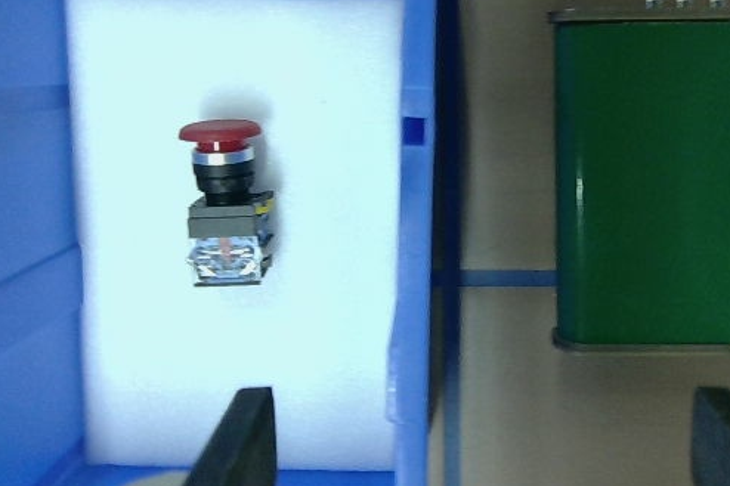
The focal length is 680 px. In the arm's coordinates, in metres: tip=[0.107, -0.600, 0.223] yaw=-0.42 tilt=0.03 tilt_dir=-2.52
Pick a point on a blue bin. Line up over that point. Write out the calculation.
Blue bin: at (21, 288)
Spot straight below the gripper: (465, 205)
Gap right in the image ≈ -0.210 m
Gap up in the image ≈ -0.024 m
Image right, in the arm's axes = (cos(yaw), sin(yaw)) = (cos(-0.42), sin(-0.42)) = (0.913, -0.408)
Image up, in the arm's axes = (-sin(yaw), cos(yaw)) = (0.408, 0.913)
Move = gap right · image right + gap up · image up = -0.210 · (0.913, -0.408) + (-0.024) · (0.408, 0.913) = (-0.202, 0.064) m
New position = tip + move = (0.107, -0.600) + (-0.202, 0.064) = (-0.095, -0.536) m
Length of the move = √((-0.202)² + 0.064²) = 0.212 m
Lined up already (within 0.02 m)? 0.212 ≥ 0.02, so no
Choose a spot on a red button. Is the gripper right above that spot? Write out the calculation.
Red button: at (215, 136)
Spot straight below the gripper: (465, 205)
Gap right in the image ≈ -0.123 m
Gap up in the image ≈ 0.045 m
Image right, in the arm's axes = (cos(yaw), sin(yaw)) = (cos(-0.42), sin(-0.42)) = (0.913, -0.408)
Image up, in the arm's axes = (-sin(yaw), cos(yaw)) = (0.408, 0.913)
Move = gap right · image right + gap up · image up = -0.123 · (0.913, -0.408) + 0.045 · (0.408, 0.913) = (-0.094, 0.091) m
New position = tip + move = (0.107, -0.600) + (-0.094, 0.091) = (0.013, -0.509) m
Length of the move = √((-0.094)² + 0.091²) = 0.131 m
Lined up (within 0.02 m)? 0.131 ≥ 0.02, so no
